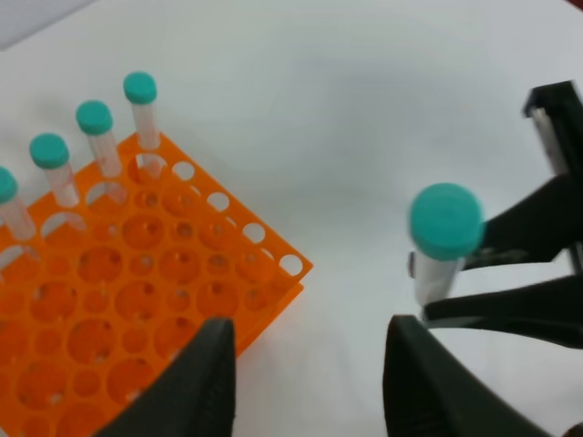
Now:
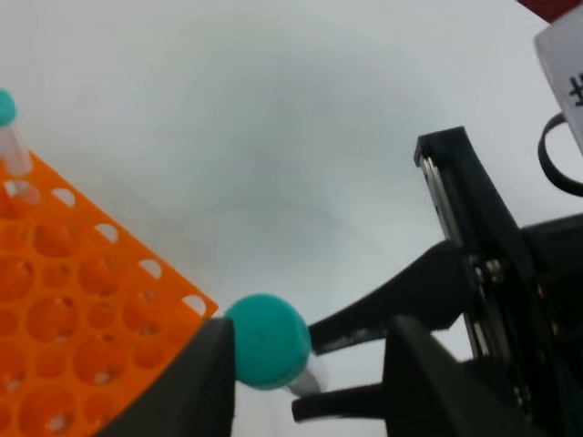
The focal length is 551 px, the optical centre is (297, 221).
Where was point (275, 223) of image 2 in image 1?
[357, 203]
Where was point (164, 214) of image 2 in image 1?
[260, 191]
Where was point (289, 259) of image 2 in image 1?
[369, 236]
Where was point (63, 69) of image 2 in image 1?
[176, 66]
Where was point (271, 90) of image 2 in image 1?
[353, 87]
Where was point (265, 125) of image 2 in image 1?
[348, 117]
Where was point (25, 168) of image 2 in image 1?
[155, 144]
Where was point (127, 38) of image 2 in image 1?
[229, 40]
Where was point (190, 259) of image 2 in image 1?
[283, 231]
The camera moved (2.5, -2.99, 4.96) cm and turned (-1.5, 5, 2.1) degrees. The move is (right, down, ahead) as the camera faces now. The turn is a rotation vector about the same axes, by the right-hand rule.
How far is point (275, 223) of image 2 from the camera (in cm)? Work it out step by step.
Same point in image 1: (357, 203)
Lens distortion: small
With the camera's turn undone = (357, 203) rotated by (1.5, -5, -2.1) degrees = (308, 187)
Parallax in y = 187 - 223 = -36 px
Pixels from centre = 187 - 221 = -34 px
Depth = (focal length × move down - pixels from centre × move ahead) / parallax = (551 × (-2.99) - (-34) × 4.96) / (-36) = (-1647.49 - (-168.64)) / (-36) = -1478.85 / (-36) = 41.1 cm
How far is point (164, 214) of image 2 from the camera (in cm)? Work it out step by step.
Same point in image 1: (260, 191)
Lens distortion: small
With the camera's turn undone = (260, 191) rotated by (1.5, -5, -2.1) degrees = (210, 178)
Parallax in x = 210 - 164 = 46 px
Pixels from centre = 210 - 297 = -87 px
Depth = (focal length × move right - pixels from centre × move ahead) / parallax = (551 × 2.5 - (-87) × 4.96) / 46 = (1377.5 - (-431.52)) / 46 = 1809.02 / 46 = 39.3 cm
